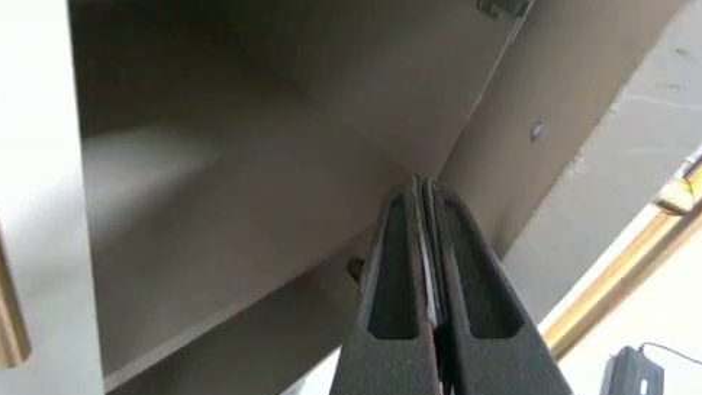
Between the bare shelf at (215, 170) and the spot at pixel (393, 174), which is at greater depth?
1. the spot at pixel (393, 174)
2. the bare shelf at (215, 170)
1
